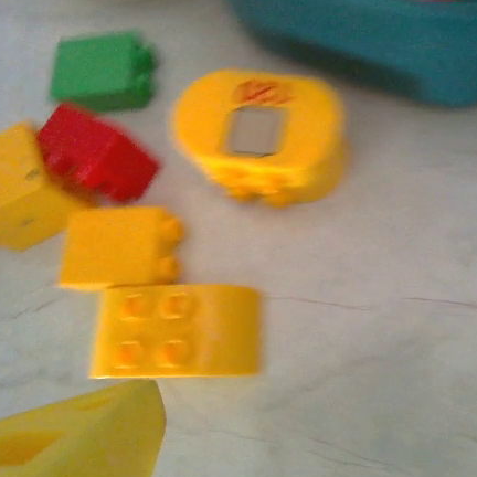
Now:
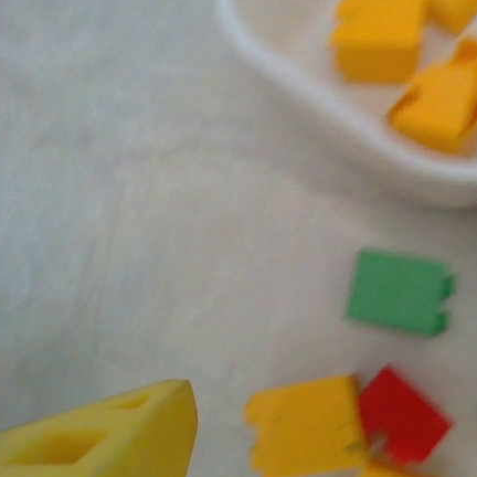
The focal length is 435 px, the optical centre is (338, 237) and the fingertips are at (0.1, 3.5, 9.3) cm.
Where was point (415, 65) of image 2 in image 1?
out of view
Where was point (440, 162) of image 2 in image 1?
out of view
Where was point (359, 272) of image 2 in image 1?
[58, 59]
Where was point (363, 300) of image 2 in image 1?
[65, 80]
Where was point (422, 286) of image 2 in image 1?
[117, 55]
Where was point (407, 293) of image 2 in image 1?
[104, 63]
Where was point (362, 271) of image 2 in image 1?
[61, 57]
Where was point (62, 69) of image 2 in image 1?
out of view
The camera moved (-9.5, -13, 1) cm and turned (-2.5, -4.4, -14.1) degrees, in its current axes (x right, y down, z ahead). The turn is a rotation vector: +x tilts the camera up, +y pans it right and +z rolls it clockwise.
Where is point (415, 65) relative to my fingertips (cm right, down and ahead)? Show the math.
Same point in image 1: out of view, so can't triangulate
Depth by eye ≈ 20.9 cm
Right of the camera = (x - centre x) × depth / focal length = (415 - 338) × 20.9 / 435 = 3.7 cm
Down from the camera = (y - centre y) × depth / focal length = (65 - 237) × 20.9 / 435 = -8.3 cm
Offset = (right, down, depth) - fingertips = (3.7, -8.3, 20.9) - (0.1, 3.5, 9.3) = (3.6, -11.8, 11.6) cm
Is that point where the fingertips would close? no
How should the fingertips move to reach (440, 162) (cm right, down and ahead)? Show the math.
Same point in image 1: out of view, so can't triangulate
Depth by eye ≈ 14.3 cm
Right of the camera = (x - centre x) × depth / focal length = (440 - 338) × 14.3 / 435 = 3.4 cm
Down from the camera = (y - centre y) × depth / focal length = (162 - 237) × 14.3 / 435 = -2.5 cm
Offset = (right, down, depth) - fingertips = (3.4, -2.5, 14.3) - (0.1, 3.5, 9.3) = (3.3, -6.0, 5.0) cm
Is that point where the fingertips would close? no
